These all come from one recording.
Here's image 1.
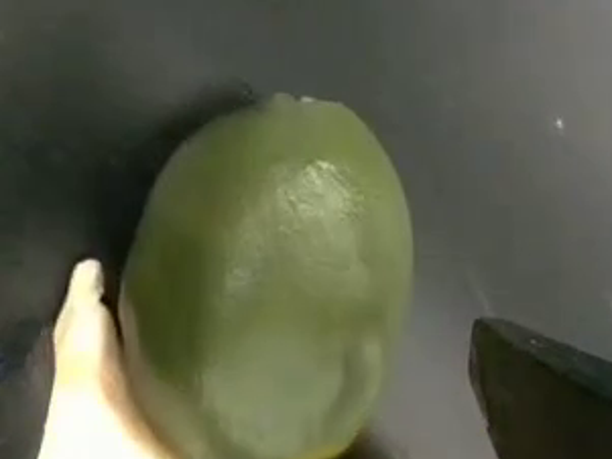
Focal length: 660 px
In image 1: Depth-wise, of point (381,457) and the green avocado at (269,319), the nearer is the green avocado at (269,319).
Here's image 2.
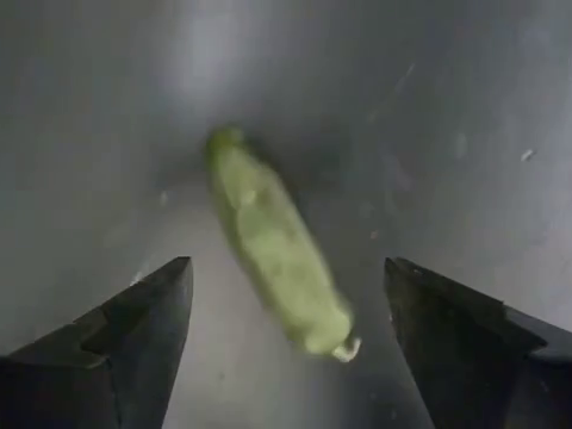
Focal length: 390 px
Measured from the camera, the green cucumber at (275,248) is 18.8 centimeters away.
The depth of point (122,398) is 6.2 centimeters.
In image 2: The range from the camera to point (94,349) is 5.8 centimeters.
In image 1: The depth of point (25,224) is 14.5 centimeters.
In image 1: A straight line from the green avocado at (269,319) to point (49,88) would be 7.3 centimeters long.
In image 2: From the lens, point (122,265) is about 21.4 centimeters away.
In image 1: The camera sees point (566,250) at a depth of 19.4 centimeters.
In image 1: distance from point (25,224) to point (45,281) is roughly 1.4 centimeters
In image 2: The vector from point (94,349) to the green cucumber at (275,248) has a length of 13.2 centimeters.
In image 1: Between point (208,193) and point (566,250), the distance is 11.6 centimeters.
